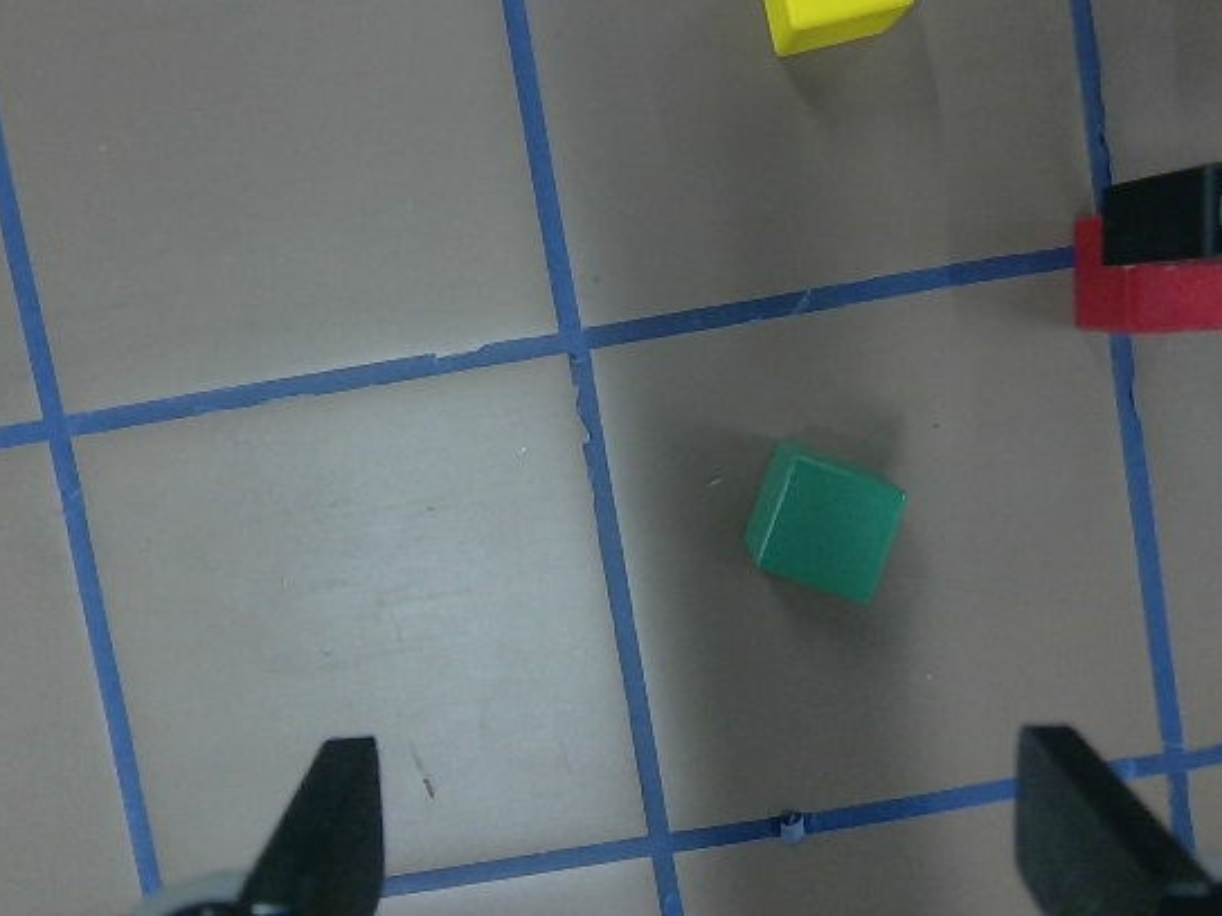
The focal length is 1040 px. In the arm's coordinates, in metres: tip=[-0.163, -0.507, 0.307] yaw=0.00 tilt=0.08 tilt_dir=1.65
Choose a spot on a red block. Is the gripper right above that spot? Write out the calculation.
Red block: at (1146, 298)
Spot straight below the gripper: (646, 480)
Gap right in the image ~ 0.199 m
Gap up in the image ~ 0.076 m
Image right, in the arm's axes = (cos(yaw), sin(yaw)) = (cos(0.00), sin(0.00)) = (1.000, 0.000)
Image up, in the arm's axes = (-sin(yaw), cos(yaw)) = (0.000, 1.000)
Move = gap right * image right + gap up * image up = 0.199 * (1.000, 0.000) + 0.076 * (0.000, 1.000) = (0.199, 0.076) m
Target = tip + move = (-0.163, -0.507) + (0.199, 0.076) = (0.036, -0.431) m
Length of the move = sqrt(0.199**2 + 0.076**2) = 0.213 m
Lined up (within 0.02 m)? 0.213 >= 0.02, so no
